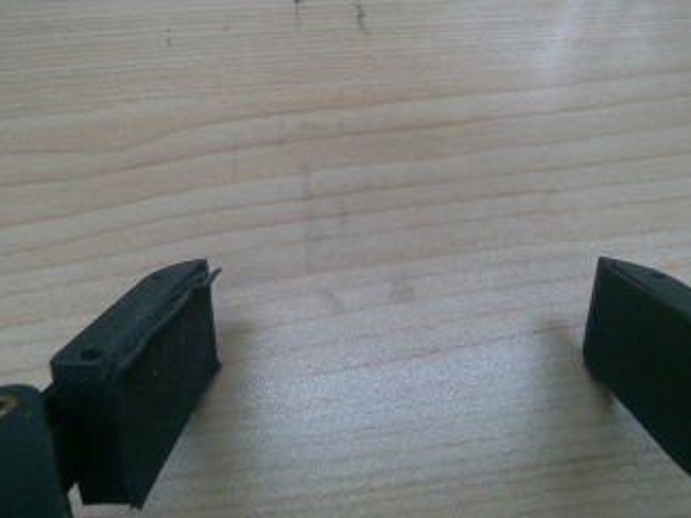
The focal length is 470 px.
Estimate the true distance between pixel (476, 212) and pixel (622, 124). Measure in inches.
roughly 2.2 in
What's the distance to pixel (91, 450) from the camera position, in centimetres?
roughly 6.2 cm
